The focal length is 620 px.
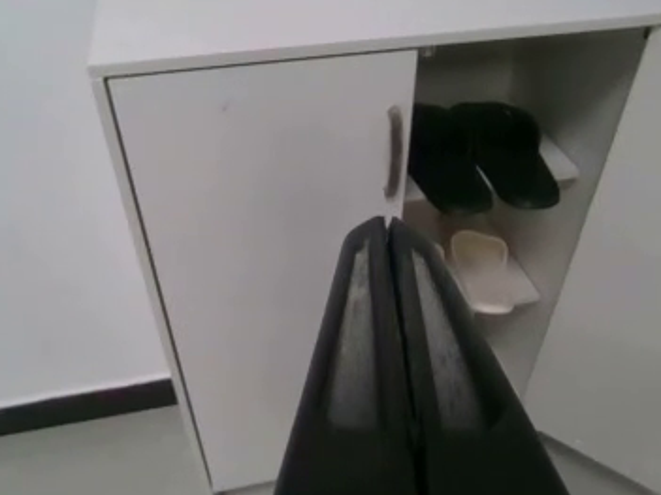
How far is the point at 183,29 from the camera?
0.56 meters

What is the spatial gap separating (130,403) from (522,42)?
0.99 meters

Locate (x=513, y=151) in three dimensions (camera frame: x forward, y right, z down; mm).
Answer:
(828, 245, -128)

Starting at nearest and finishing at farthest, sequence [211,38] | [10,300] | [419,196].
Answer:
[211,38] → [419,196] → [10,300]

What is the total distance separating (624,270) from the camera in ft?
2.61

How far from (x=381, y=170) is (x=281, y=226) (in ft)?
0.39

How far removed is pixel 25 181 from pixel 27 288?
213 millimetres

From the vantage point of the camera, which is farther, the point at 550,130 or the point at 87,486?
the point at 87,486

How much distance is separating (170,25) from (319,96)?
14.8 centimetres

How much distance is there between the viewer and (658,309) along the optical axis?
79.9cm

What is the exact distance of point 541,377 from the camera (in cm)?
99.0

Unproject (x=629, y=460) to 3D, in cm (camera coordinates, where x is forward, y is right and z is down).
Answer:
(97.2, 48.2, 34.3)

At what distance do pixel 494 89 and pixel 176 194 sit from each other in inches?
23.69

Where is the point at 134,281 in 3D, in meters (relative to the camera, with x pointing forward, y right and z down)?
(1.056, -0.334, 0.058)

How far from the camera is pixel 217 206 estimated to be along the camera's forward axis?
61.6 cm

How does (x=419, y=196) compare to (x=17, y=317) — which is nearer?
(x=419, y=196)

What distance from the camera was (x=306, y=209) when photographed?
0.65m

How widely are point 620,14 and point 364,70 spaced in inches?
10.05

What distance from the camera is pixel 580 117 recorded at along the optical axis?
80.1 cm

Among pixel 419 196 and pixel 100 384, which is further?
pixel 100 384

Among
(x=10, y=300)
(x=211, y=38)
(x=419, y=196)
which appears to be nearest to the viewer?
(x=211, y=38)

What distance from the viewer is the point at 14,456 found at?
1.19 meters

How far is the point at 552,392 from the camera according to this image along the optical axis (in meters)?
0.99
